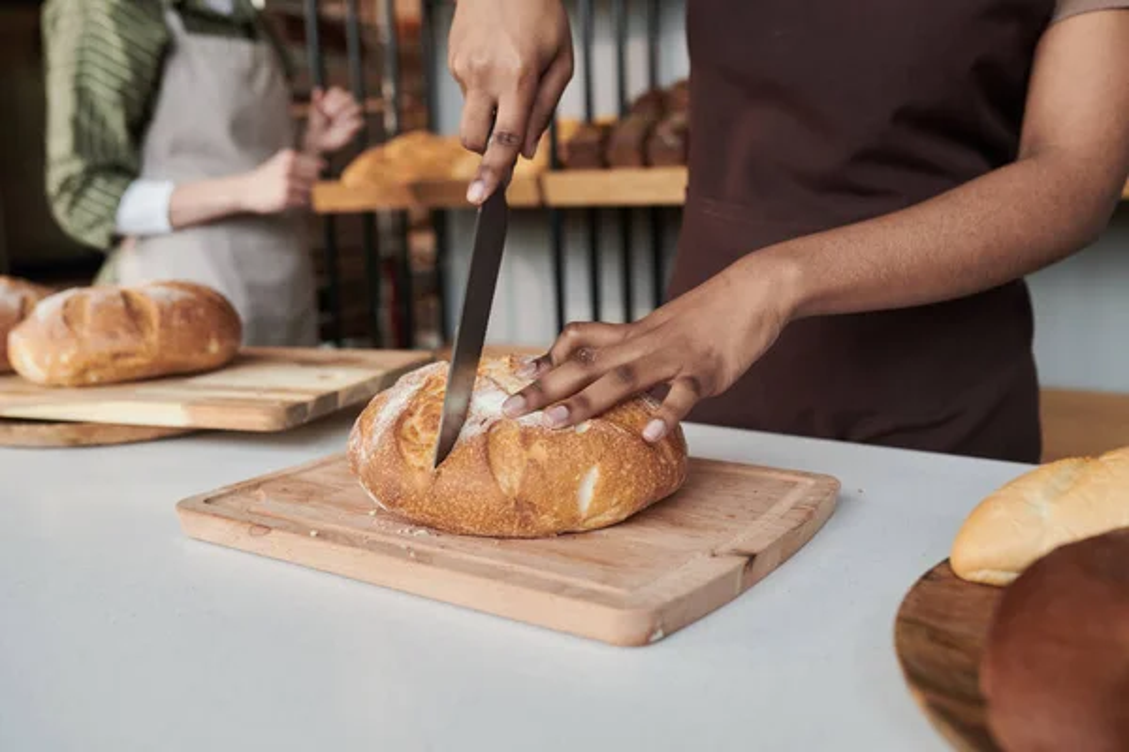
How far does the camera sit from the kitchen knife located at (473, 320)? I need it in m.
1.075 meters
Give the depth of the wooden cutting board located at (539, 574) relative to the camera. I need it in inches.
38.0 inches
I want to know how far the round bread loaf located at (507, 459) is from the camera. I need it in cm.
103.8 centimeters
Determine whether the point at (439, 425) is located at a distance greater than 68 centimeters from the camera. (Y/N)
Y
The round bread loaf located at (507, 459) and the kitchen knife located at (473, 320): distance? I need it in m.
0.102 meters
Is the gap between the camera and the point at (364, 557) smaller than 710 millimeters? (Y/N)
N
